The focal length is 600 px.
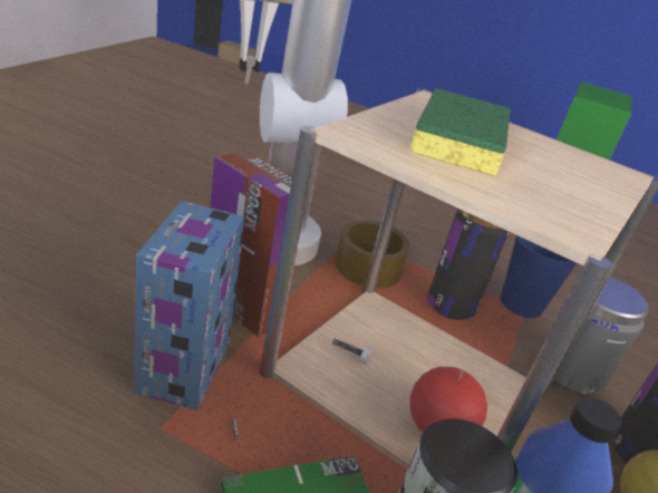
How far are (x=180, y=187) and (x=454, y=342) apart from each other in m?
0.48

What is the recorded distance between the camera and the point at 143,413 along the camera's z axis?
1.811 ft

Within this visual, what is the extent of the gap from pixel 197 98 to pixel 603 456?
1.06 metres

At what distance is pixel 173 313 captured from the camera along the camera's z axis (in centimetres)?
50.8

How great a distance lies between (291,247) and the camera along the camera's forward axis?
20.90 inches

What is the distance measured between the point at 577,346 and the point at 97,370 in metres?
0.51

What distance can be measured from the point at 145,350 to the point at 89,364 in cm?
9.3

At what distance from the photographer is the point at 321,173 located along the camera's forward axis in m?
1.05

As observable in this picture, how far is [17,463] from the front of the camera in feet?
1.60

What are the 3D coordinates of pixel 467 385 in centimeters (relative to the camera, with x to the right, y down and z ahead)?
(12.9, 12.9, 55.5)

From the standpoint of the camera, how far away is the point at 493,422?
2.016ft

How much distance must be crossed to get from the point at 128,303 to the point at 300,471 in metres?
0.29

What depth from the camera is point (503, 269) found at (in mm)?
893

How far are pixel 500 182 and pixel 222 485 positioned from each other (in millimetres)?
332

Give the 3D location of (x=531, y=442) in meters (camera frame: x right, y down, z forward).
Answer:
(0.149, 0.145, 0.440)

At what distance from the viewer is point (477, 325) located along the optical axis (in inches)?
30.05

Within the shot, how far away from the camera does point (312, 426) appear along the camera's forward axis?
57.6 cm

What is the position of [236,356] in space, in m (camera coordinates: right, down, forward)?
(-0.098, 0.118, 0.636)
